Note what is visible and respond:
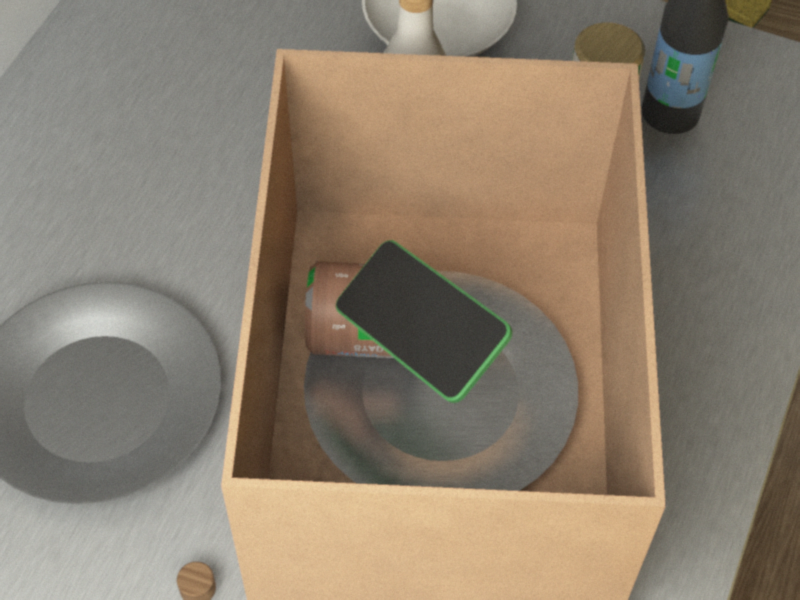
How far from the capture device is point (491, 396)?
1.225 m

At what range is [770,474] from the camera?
2.198 meters

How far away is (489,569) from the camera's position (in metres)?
1.044

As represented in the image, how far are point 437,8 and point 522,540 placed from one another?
689mm

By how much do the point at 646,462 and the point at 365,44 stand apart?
64.8cm

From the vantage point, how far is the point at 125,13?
4.864 feet

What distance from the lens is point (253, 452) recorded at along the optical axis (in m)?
1.066

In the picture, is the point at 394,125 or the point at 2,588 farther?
the point at 394,125

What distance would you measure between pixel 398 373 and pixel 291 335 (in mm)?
106

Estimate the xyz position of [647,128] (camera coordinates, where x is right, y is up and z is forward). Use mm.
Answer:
(249, 173, 1403)

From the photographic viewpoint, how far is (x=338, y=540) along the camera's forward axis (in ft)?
3.318

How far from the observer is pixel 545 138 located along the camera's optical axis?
4.039 ft

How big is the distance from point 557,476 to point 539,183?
27.6cm

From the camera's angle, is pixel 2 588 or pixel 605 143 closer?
pixel 2 588

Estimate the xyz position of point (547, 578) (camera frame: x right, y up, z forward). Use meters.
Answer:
(0.112, -0.211, 1.053)

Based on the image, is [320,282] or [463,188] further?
[463,188]

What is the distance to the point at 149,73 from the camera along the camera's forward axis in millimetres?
1437

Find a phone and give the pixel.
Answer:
(424,320)
